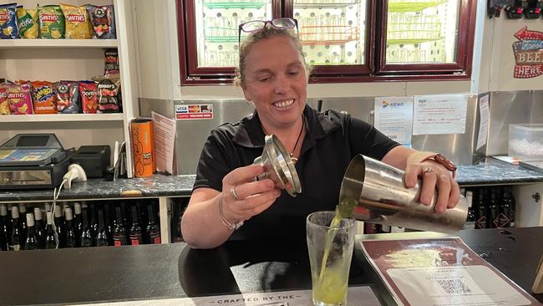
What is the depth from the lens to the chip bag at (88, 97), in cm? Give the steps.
Opposite edges: (87, 80), (90, 113)
Real size across the view ≈ 18.4 cm
Size in pixels = √((90 − 87)² + (113 − 80)²) = 33 px
Focal length ≈ 430 px
Distance from the camera = focal length × real size ÷ size in pixels = 430 × 18.4 ÷ 33 = 239.8 cm
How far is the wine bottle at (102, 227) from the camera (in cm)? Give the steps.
Opposite edges: (100, 208), (102, 246)
Real size across the view ≈ 19.6 cm
Size in pixels = √((102 − 100)² + (246 − 208)²) = 38 px
Distance from the camera = focal length × real size ÷ size in pixels = 430 × 19.6 ÷ 38 = 221.8 cm
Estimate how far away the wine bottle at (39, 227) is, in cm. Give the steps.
Opposite edges: (38, 207), (42, 248)
Real size across the view ≈ 21.7 cm
Size in pixels = √((42 − 38)² + (248 − 207)²) = 41 px
Distance from the camera = focal length × real size ÷ size in pixels = 430 × 21.7 ÷ 41 = 227.6 cm
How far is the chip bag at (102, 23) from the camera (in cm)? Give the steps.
Opposite edges: (100, 5), (100, 39)
Real size across the view ≈ 17.9 cm
Size in pixels = 39 − 5 = 34 px
Distance from the camera = focal length × real size ÷ size in pixels = 430 × 17.9 ÷ 34 = 226.4 cm
